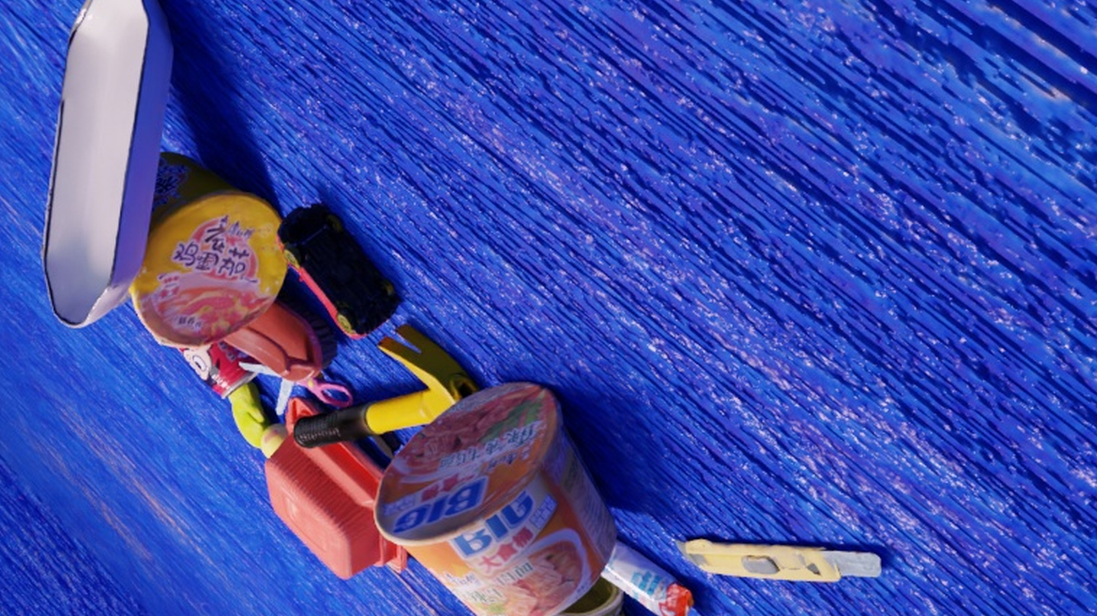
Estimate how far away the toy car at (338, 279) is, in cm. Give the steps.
Edges: (291, 211), (381, 324)
Real span ≈ 10.7 cm
Apparent span = √((381 - 291)² + (324 - 211)²) = 144 px
Focal length ≈ 1330 px
Depth = focal length × real span / apparent span = 1330 × 10.7 / 144 = 98.8 cm
